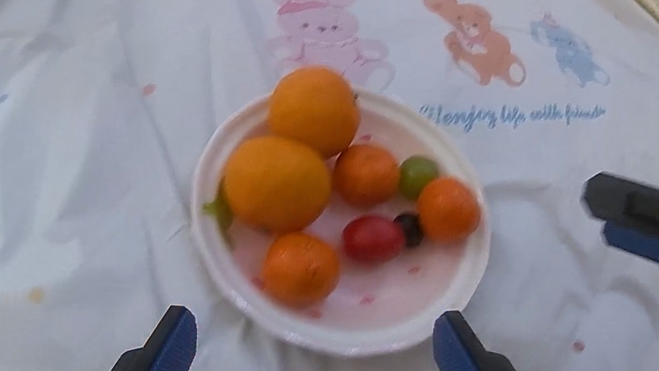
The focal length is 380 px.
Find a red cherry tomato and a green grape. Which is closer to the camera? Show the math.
Red cherry tomato: at (371, 239), depth ≈ 23.2 cm
Green grape: at (419, 176), depth ≈ 25.9 cm
Comparison: 23.2 < 25.9
Closer to the camera: red cherry tomato
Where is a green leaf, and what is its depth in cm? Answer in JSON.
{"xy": [218, 210], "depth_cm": 22.9}
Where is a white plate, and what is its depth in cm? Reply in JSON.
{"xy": [394, 311], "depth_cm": 23.0}
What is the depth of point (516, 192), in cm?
28.3
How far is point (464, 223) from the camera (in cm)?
23.2
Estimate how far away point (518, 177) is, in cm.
28.8
